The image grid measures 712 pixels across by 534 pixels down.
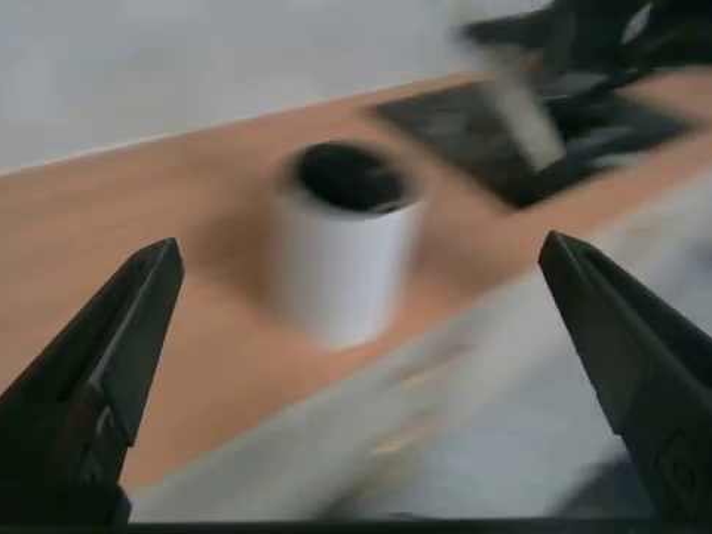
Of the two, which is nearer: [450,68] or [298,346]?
[298,346]

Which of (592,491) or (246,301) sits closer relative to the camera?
(246,301)

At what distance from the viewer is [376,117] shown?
1022mm

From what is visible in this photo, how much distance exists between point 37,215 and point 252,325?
1.193ft

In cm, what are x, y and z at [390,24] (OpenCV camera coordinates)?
(7.6, -54.7, 109.3)

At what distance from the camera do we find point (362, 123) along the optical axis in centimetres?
99.6

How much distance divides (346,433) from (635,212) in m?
0.693

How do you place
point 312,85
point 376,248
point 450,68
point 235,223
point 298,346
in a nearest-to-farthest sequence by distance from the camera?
point 376,248
point 298,346
point 235,223
point 312,85
point 450,68

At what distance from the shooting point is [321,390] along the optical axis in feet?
1.743

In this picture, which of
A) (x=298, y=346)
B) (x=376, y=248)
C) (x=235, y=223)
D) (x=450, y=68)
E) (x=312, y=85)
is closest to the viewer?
(x=376, y=248)

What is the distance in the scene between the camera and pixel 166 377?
49.9 cm

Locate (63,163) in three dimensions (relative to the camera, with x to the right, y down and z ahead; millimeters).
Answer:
(-473, -166, 746)

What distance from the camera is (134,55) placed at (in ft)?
2.537

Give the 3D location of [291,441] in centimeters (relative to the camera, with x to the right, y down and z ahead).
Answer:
(-8.8, 23.4, 63.8)

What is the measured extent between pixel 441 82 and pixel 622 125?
43.9 cm

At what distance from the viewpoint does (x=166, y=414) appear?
471 millimetres

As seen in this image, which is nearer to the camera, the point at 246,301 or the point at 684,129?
the point at 246,301

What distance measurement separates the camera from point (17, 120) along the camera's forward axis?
2.359ft

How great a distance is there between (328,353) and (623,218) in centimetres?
64.5

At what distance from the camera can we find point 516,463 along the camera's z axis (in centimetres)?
143.2

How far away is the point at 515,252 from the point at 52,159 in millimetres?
780

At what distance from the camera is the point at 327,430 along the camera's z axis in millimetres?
641
